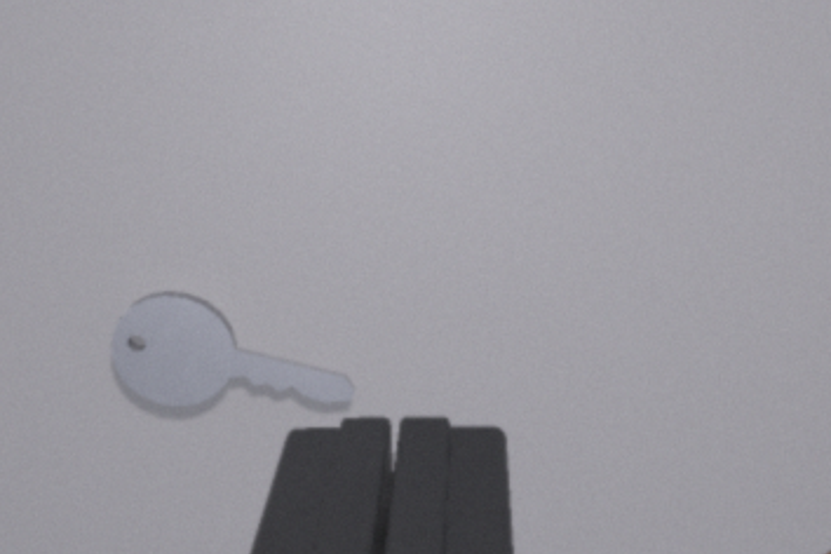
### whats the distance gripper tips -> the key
11.8cm

